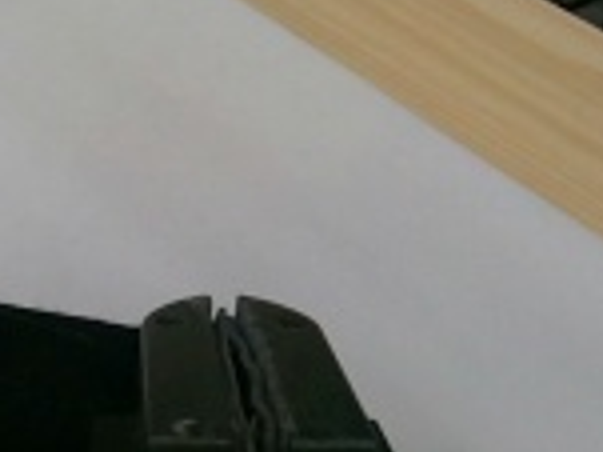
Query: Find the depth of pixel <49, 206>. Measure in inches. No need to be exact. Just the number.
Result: 10
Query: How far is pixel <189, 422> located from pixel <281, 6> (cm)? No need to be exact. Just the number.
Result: 28
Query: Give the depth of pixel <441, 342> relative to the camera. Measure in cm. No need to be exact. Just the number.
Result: 24
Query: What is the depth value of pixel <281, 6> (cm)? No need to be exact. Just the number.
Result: 34
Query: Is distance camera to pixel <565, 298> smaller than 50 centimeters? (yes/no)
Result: yes
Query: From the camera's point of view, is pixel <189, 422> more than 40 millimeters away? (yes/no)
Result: yes
